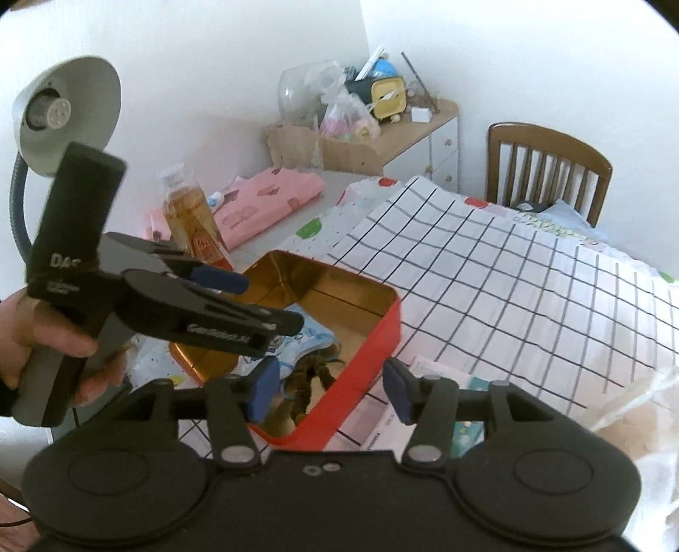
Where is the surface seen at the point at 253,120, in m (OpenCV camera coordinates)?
(-0.209, -0.451, 0.738)

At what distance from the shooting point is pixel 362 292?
1.115ft

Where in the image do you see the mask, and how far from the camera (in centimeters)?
(312, 339), 32.4 centimeters

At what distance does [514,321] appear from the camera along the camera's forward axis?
1.050ft

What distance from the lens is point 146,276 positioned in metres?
0.15

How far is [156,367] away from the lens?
35.9 centimetres

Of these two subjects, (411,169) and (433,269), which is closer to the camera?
(433,269)

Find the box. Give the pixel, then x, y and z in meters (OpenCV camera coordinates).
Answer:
(374, 336), at (0.037, 0.040, 0.271)

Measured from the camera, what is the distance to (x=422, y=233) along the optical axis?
1.520 ft

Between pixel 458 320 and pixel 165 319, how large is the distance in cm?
30.2

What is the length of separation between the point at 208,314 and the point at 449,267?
33.8 cm

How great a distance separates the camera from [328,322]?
374 millimetres

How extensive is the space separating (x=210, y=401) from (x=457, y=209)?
20.08 inches

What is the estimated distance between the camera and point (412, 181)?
0.52 meters

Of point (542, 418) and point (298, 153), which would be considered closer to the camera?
point (542, 418)

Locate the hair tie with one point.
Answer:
[308, 380]

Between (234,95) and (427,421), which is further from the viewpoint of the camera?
(234,95)

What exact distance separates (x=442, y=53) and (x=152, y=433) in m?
1.23

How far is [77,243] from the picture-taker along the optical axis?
0.11 meters

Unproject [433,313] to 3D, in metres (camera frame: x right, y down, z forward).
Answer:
(0.117, 0.027, 0.354)
